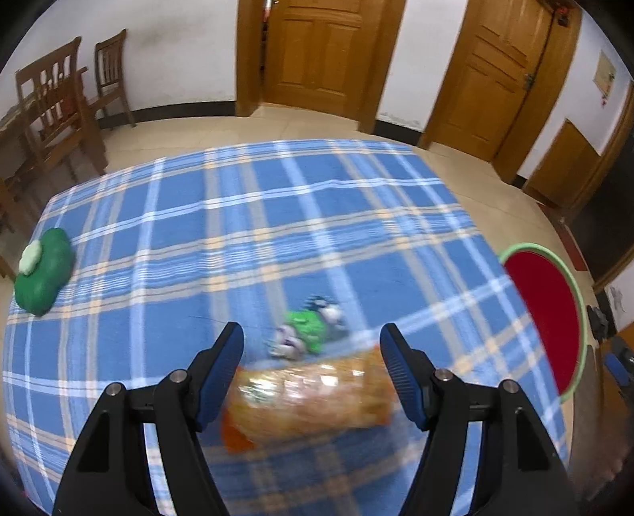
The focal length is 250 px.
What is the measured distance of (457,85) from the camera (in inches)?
49.98

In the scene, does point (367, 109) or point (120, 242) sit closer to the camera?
point (120, 242)

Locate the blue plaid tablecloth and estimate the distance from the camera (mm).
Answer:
(238, 238), 189 mm

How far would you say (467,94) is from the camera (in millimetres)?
1306

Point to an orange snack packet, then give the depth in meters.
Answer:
(314,402), 0.109 meters

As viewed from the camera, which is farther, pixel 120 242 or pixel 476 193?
pixel 476 193

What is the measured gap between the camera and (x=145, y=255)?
0.167 metres

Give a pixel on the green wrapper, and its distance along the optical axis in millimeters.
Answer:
[308, 330], 135 millimeters

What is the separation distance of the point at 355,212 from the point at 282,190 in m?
0.073

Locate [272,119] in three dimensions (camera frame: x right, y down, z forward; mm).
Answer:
(-309, -981, 1522)

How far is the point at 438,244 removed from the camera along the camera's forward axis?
0.214m

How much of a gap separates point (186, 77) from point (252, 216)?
185.4 centimetres

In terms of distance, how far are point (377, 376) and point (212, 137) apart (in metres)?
1.617

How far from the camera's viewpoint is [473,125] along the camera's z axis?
1.514m

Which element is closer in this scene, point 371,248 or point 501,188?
point 371,248

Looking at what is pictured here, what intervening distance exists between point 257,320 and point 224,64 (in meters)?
1.790

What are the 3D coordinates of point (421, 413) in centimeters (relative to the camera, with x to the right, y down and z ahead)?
(3.4, 4.9, 6.2)

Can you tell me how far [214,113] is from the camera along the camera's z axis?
4.894ft

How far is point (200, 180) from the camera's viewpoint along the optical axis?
0.744ft

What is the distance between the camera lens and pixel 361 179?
0.256 meters
